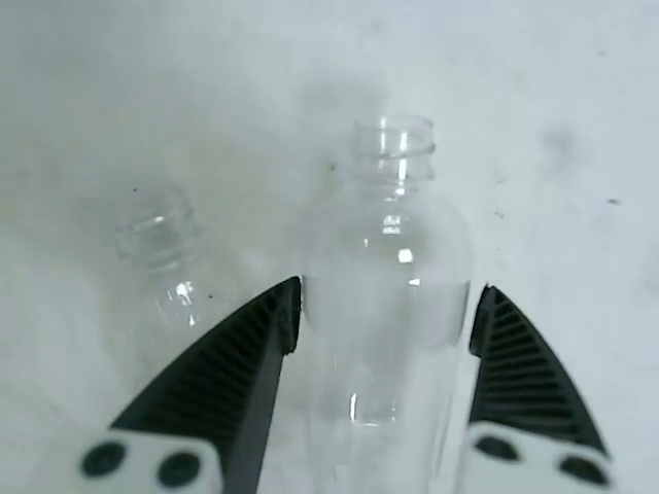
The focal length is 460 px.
Which is further off, the point at <607, 89> or the point at <604, 316>?
(1) the point at <604, 316> (2) the point at <607, 89>
(1) the point at <604, 316>
Give the depth of the point at <68, 279> relative to the camera.
(1) 87 mm (2) 145 mm (3) 52 mm
(2) 145 mm
The point at <23, 180> to the bare bottle at <396, 206>, how far?
(1) 107 mm (2) 174 mm (3) 456 mm (4) 282 mm
(1) 107 mm
